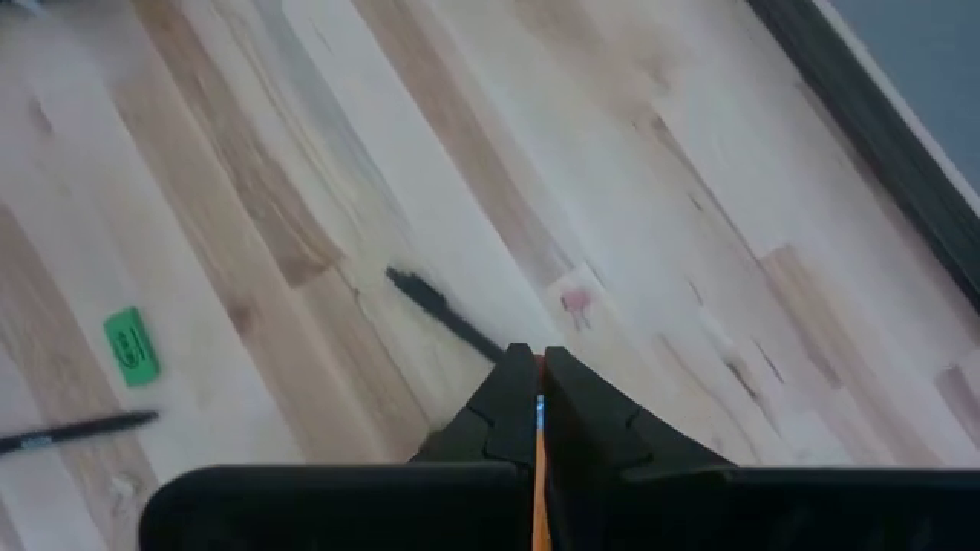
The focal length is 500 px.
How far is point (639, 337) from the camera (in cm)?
31.0
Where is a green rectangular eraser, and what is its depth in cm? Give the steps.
Pixel: (127, 337)
Edges: (119, 313), (145, 383)
Size in pixels = √((145 - 119)² + (383 - 313)²) = 75 px
Real size ≈ 4.9 cm
Distance from the camera = focal length × real size / size in pixels = 500 × 4.9 / 75 = 32.7 cm
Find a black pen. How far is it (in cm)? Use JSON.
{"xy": [77, 430], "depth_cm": 31.0}
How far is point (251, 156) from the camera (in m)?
0.331
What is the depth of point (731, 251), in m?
0.314
